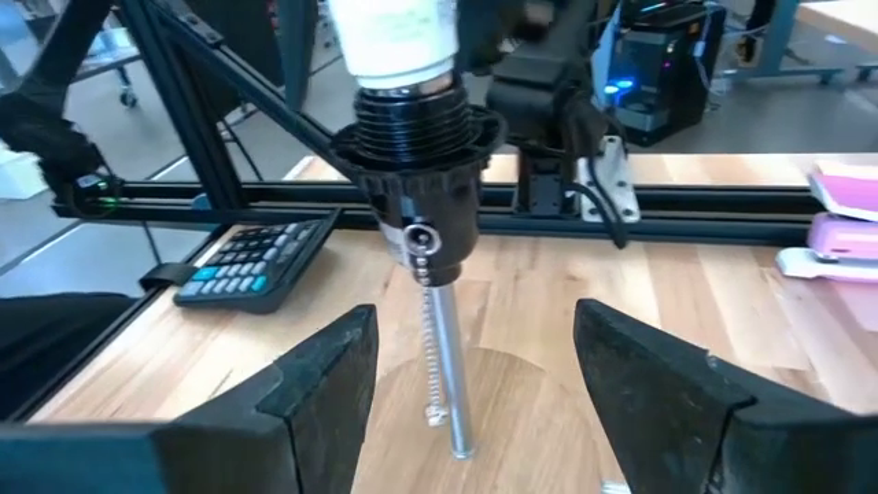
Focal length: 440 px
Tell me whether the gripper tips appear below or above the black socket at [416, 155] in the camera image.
below
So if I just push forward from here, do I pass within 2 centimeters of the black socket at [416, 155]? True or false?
false
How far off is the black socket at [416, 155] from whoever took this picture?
around 13.4 centimeters
